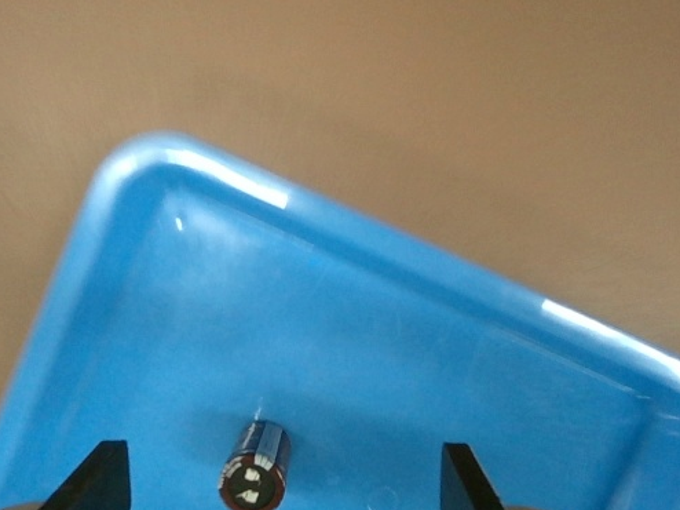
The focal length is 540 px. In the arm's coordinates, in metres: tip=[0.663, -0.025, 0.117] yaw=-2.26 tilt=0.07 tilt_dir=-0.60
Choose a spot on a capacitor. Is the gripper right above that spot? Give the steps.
Capacitor: at (255, 466)
Going straight down, the gripper lands at: (300, 388)
Offset right in the picture ≈ -0.017 m
Offset up in the picture ≈ -0.022 m
Picture right, in the arm's axes = (cos(yaw), sin(yaw)) = (cos(-2.26), sin(-2.26)) = (-0.636, -0.772)
Picture up, in the arm's axes = (-sin(yaw), cos(yaw)) = (0.772, -0.636)
Move = offset right · picture right + offset up · picture up = -0.017 · (-0.636, -0.772) + (-0.022) · (0.772, -0.636) = (-0.006, 0.027) m
Target = tip + move = (0.663, -0.025) + (-0.006, 0.027) = (0.657, 0.002) m
Distance to move = √((-0.006)² + 0.027²) = 0.028 m
Lined up (within 0.02 m)? 0.028 ≥ 0.02, so no
